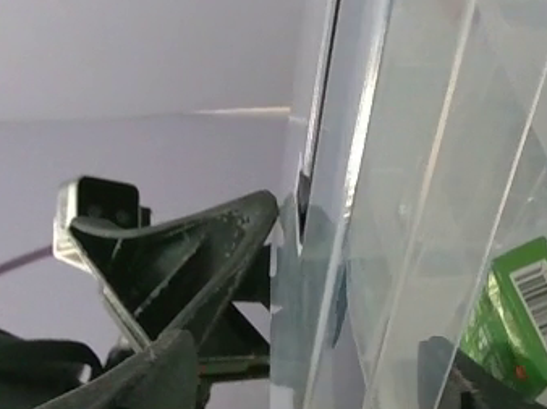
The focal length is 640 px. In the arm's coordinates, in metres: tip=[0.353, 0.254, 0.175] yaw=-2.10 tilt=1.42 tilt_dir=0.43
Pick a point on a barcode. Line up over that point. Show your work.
Barcode: at (538, 311)
Where the gripper would land: (477, 331)
Offset right in the image ≈ 0.012 m
Offset up in the image ≈ 0.009 m
Image right, in the arm's axes = (cos(yaw), sin(yaw)) = (cos(-2.10), sin(-2.10)) = (-0.505, -0.863)
Image up, in the arm's axes = (-sin(yaw), cos(yaw)) = (0.863, -0.505)
Move = offset right × image right + offset up × image up = 0.012 × (-0.505, -0.863) + 0.009 × (0.863, -0.505) = (0.002, -0.015) m
Goal = tip + move = (0.353, 0.254) + (0.002, -0.015) = (0.355, 0.239) m
Length of the move = √(0.002² + (-0.015)²) = 0.015 m
Lined up before the move (within 0.02 m)? 0.015 < 0.02, so yes
